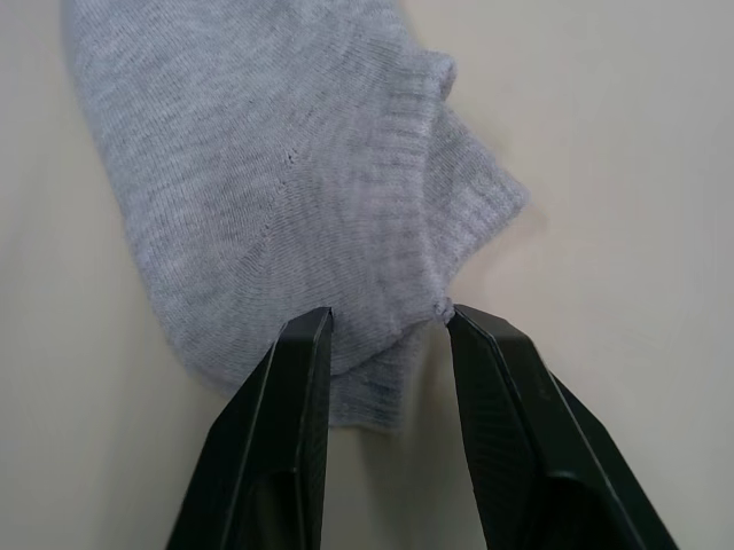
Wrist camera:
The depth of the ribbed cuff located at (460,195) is 0.10 meters.
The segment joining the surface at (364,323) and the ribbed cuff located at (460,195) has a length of 0.04 meters.
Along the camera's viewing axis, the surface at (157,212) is 0.12 meters out.
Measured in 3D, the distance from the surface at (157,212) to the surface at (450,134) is 0.08 meters.
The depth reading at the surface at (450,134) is 0.10 meters.
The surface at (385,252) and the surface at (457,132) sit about 0.03 meters from each other.
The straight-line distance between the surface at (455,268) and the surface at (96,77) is 0.12 meters.
